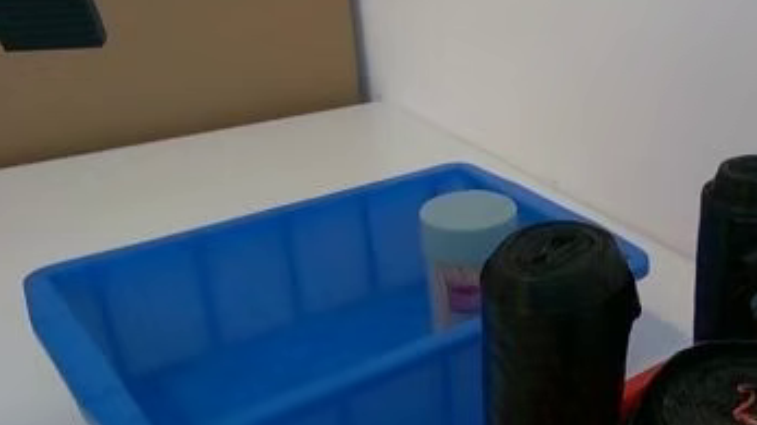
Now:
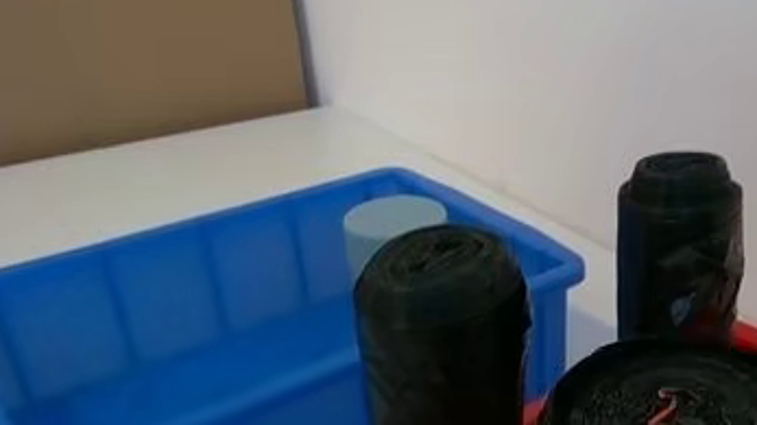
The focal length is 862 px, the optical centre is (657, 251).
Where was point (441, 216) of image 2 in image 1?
[512, 210]
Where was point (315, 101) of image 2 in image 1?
[367, 96]
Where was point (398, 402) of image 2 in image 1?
[516, 380]
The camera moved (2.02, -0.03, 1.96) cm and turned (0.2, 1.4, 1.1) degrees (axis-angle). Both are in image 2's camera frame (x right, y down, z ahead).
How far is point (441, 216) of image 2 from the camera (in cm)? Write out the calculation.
Same point in image 1: (512, 210)
Lens distortion: small
Corrected for the turn = (512, 210) rotated by (-0.2, -1.4, -1.1) degrees = (490, 216)
Shift in x = 490 - 441 = 49 px
Pixels from centre = 490 - 657 = -167 px
Depth = (focal length * move right - pixels from centre * move ahead) / shift = (862 * 2.02 - (-167) * 1.96) / 49 = (1741.24 - (-327.32)) / 49 = 2068.56 / 49 = 42.2 cm
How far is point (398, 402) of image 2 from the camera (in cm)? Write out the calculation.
Same point in image 1: (516, 380)
Lens distortion: small
Corrected for the turn = (516, 380) rotated by (-0.2, -1.4, -1.1) degrees = (497, 387)
Shift in x = 497 - 398 = 99 px
Pixels from centre = 497 - 657 = -160 px
Depth = (focal length * move right - pixels from centre * move ahead) / shift = (862 * 2.02 - (-160) * 1.96) / 99 = (1741.24 - (-313.6)) / 99 = 2054.84 / 99 = 20.8 cm
